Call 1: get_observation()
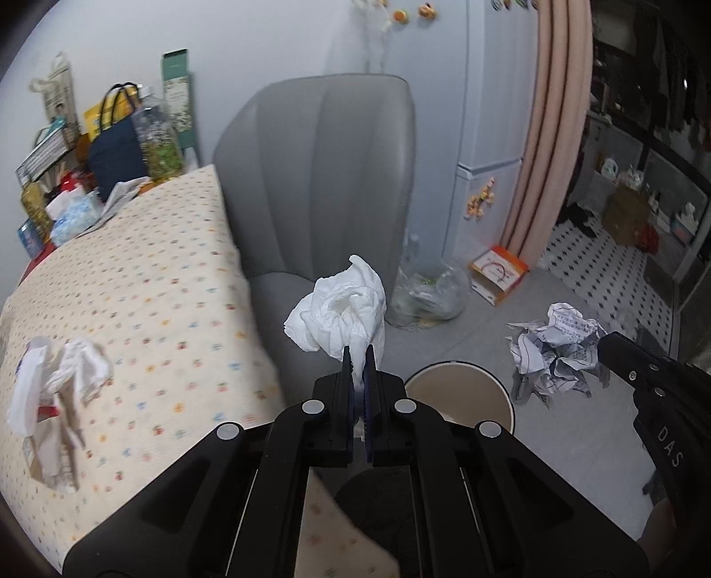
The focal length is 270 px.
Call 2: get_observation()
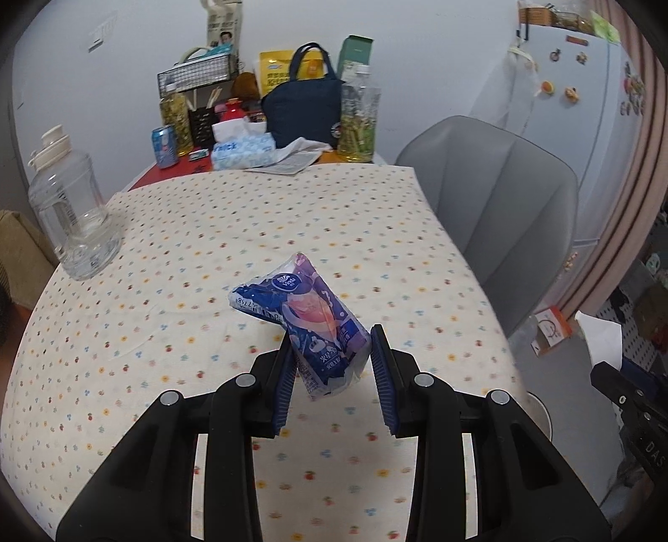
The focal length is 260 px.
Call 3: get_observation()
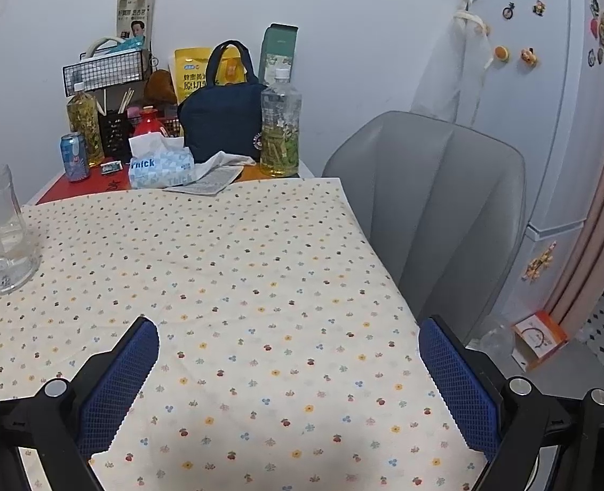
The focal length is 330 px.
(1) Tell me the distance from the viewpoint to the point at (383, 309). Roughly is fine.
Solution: Estimated at 38 cm.
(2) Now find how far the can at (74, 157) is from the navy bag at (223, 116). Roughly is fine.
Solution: I get 38 cm.
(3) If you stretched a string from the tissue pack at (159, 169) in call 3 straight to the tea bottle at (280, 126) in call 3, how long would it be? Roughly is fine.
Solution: Somewhere around 26 cm.
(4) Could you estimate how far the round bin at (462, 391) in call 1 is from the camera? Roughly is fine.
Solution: The round bin at (462, 391) in call 1 sits about 56 cm away.
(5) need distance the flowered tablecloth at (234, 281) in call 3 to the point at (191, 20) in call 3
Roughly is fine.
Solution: It comes to 88 cm.
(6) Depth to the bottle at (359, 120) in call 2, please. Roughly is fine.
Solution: Depth: 50 cm.
